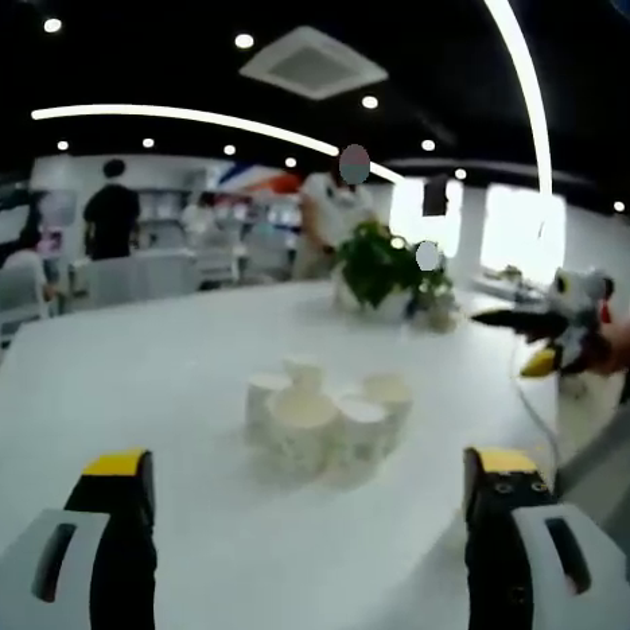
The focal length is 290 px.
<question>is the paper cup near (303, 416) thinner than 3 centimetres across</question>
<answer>No</answer>
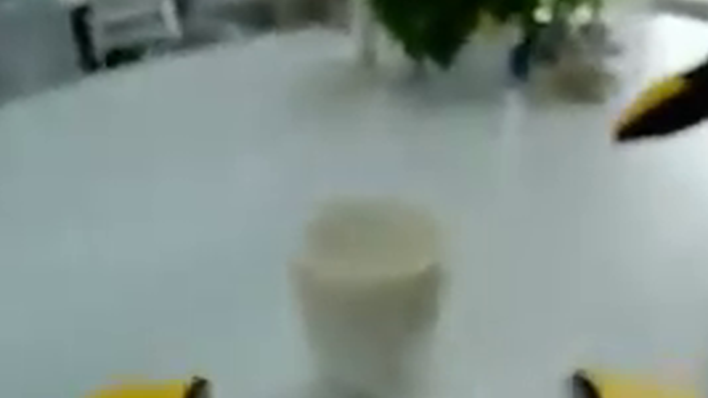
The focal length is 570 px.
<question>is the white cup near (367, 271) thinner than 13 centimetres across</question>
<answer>Yes</answer>
